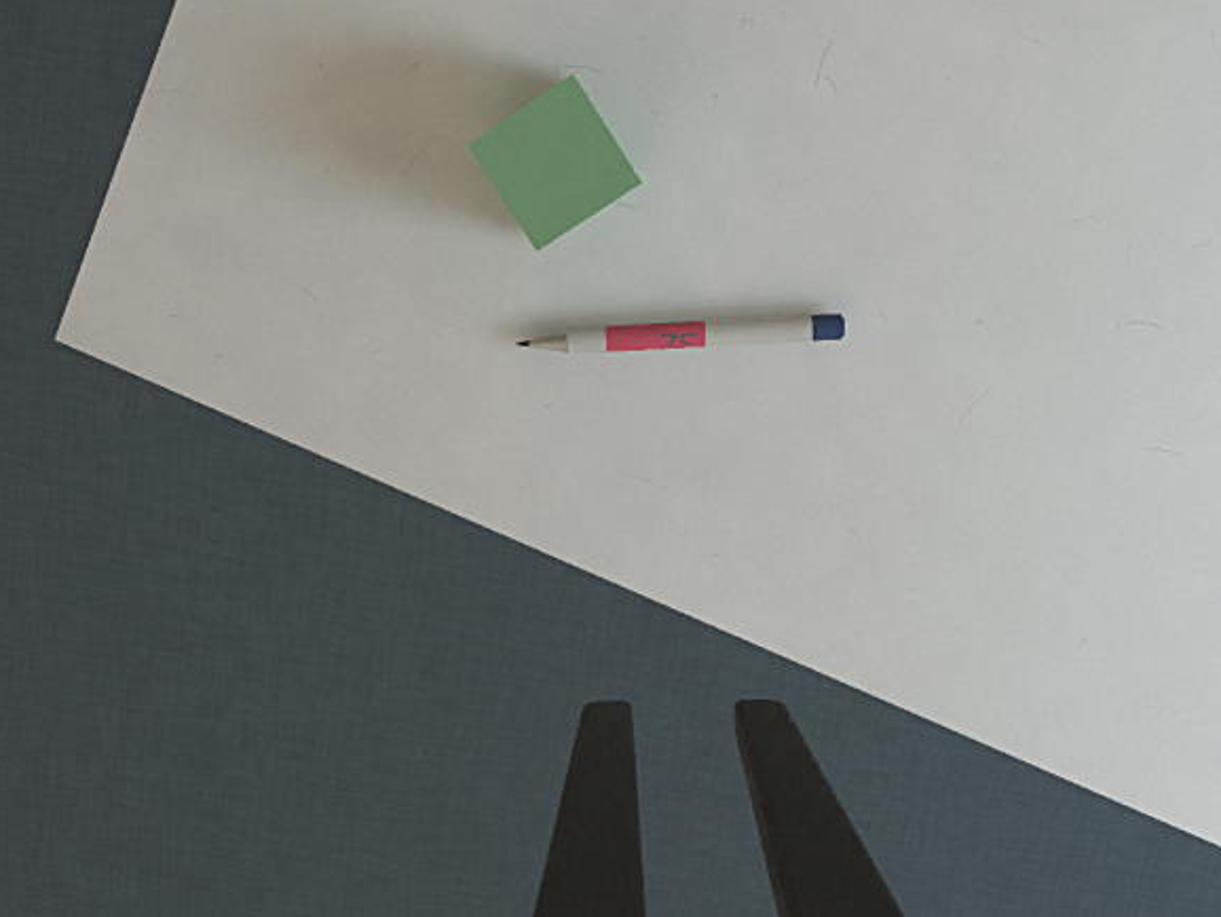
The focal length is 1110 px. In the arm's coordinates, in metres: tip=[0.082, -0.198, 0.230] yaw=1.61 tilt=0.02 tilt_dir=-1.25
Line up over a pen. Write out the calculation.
Pen: at (693, 334)
Where the gripper would land: (645, 370)
Offset right in the image ≈ 0.014 m
Offset up in the image ≈ 0.012 m
Image right, in the arm's axes = (cos(yaw), sin(yaw)) = (cos(1.61), sin(1.61)) = (-0.039, 0.999)
Image up, in the arm's axes = (-sin(yaw), cos(yaw)) = (-0.999, -0.039)
Move = offset right · image right + offset up · image up = 0.014 · (-0.039, 0.999) + 0.012 · (-0.999, -0.039) = (-0.013, 0.014) m
New position = tip + move = (0.082, -0.198) + (-0.013, 0.014) = (0.069, -0.184) m
Length of the move = √((-0.013)² + 0.014²) = 0.019 m
Lined up already (within 0.02 m)? 0.019 < 0.02, so yes
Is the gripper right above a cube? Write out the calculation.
Cube: at (554, 163)
Where the gripper would land: (645, 370)
Offset right in the image ≈ -0.024 m
Offset up in the image ≈ 0.065 m
Image right, in the arm's axes = (cos(yaw), sin(yaw)) = (cos(1.61), sin(1.61)) = (-0.039, 0.999)
Image up, in the arm's axes = (-sin(yaw), cos(yaw)) = (-0.999, -0.039)
Move = offset right · image right + offset up · image up = -0.024 · (-0.039, 0.999) + 0.065 · (-0.999, -0.039) = (-0.064, -0.027) m
New position = tip + move = (0.082, -0.198) + (-0.064, -0.027) = (0.018, -0.225) m
Length of the move = √((-0.064)² + (-0.027)²) = 0.069 m
Lined up (within 0.02 m)? 0.069 ≥ 0.02, so no
